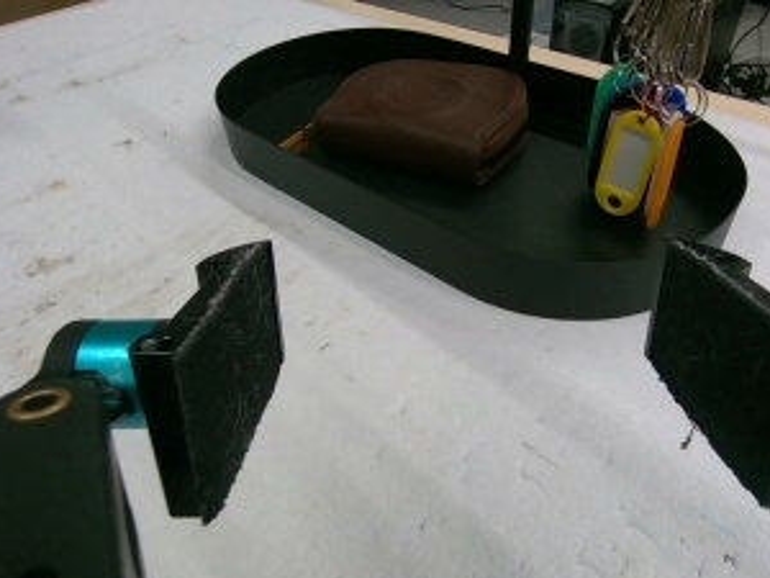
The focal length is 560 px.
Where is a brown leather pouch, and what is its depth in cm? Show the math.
Position in the image: (427, 116)
Endpoints: (332, 95), (524, 133)
Size in the image = √((524 - 332)² + (133 - 95)²) = 196 px
Real size ≈ 10.8 cm
Depth = focal length · real size / size in the image = 560 · 10.8 / 196 = 30.9 cm
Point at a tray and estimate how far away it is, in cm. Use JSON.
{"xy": [517, 229], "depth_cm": 26.3}
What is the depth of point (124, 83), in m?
0.407
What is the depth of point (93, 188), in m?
0.306
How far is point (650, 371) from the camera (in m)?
0.203
